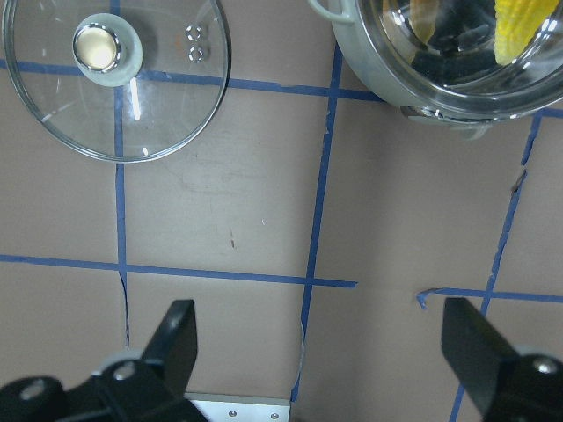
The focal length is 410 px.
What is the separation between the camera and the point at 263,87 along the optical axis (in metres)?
0.46

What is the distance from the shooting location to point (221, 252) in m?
0.52

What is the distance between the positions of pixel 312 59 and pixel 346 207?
177 millimetres

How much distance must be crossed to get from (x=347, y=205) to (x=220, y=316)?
0.740 feet

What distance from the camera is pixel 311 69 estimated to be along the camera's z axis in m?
0.46

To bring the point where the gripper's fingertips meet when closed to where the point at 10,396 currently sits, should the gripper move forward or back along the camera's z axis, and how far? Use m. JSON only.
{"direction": "back", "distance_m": 0.068}

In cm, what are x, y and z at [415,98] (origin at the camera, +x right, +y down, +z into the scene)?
(10.7, -9.4, 34.7)

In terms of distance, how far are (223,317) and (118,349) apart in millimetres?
153

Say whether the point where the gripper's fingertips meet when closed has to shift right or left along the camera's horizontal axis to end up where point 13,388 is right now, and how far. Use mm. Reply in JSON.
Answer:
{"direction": "left", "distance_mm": 73}

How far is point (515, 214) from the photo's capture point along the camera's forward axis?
514 millimetres

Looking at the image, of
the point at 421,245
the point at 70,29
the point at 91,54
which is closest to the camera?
the point at 91,54

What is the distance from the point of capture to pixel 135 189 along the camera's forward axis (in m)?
0.49

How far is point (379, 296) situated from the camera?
1.791ft

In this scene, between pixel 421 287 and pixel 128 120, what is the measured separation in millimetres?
419

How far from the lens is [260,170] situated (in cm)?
49.1

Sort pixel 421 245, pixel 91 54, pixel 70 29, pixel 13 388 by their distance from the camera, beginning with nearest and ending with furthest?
pixel 13 388
pixel 91 54
pixel 70 29
pixel 421 245

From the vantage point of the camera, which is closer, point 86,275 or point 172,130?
point 172,130

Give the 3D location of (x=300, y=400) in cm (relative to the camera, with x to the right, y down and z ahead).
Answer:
(1.7, 27.7, 59.5)

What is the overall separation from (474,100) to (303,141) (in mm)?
195

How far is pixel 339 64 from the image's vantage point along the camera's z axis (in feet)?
1.49

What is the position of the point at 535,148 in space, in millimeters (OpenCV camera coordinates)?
(293, -73, 488)

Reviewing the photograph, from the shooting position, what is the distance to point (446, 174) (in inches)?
19.54

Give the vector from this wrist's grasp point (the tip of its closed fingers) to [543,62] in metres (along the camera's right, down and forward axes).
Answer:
(0.215, -0.169, 0.205)

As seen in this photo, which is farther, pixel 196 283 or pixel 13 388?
pixel 196 283

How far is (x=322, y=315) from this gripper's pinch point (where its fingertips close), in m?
0.41

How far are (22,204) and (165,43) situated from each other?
26.2cm

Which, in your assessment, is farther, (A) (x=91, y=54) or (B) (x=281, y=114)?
(B) (x=281, y=114)
